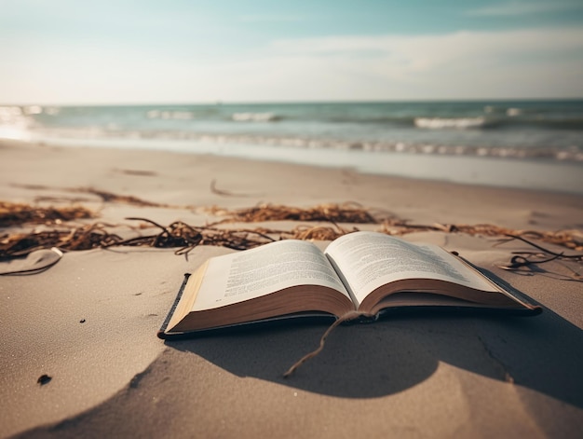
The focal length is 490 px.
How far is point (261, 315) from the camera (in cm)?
36.9
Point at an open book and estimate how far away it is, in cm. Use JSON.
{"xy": [332, 282], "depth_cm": 37.5}
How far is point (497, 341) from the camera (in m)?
0.365
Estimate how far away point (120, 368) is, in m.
0.362
